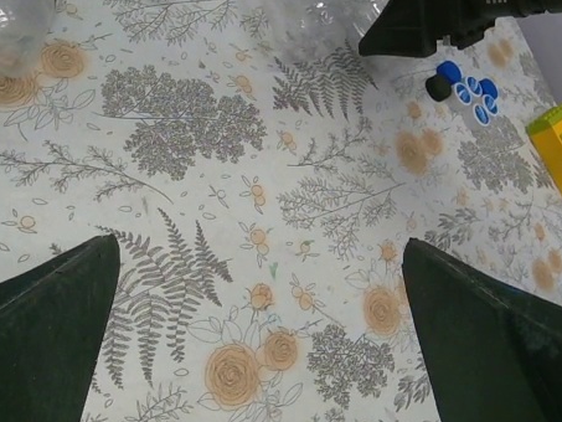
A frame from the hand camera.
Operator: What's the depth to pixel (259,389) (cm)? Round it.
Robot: About 33 cm
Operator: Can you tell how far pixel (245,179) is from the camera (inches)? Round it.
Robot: About 15 in
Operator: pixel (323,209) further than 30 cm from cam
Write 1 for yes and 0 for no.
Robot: 1
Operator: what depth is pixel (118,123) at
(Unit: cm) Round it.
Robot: About 33 cm
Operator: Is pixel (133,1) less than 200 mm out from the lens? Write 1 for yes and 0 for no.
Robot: 0
